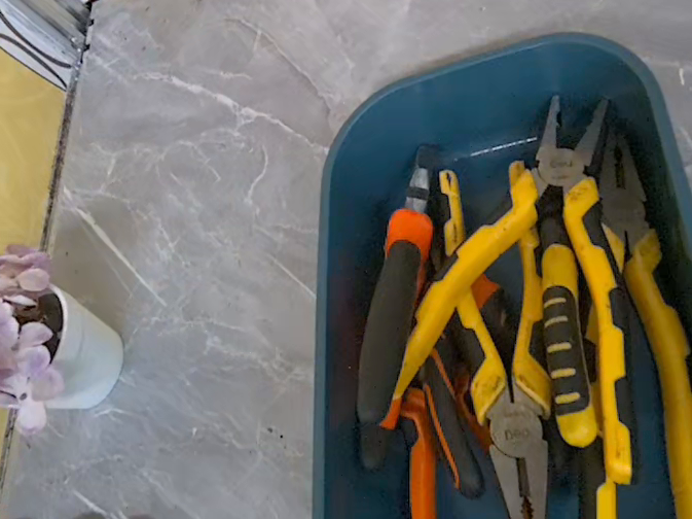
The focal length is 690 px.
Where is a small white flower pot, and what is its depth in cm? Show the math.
Pixel: (90, 343)
Opposite edges: (82, 409), (90, 310)
Apparent size = sqrt((90 - 82)^2 + (409 - 310)^2) = 99 px
Physical size ≈ 5.9 cm
Distance = focal length * physical size / apparent size = 690 * 5.9 / 99 = 41.1 cm
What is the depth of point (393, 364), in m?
0.280
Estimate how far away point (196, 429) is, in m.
0.401
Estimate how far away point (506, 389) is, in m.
0.288
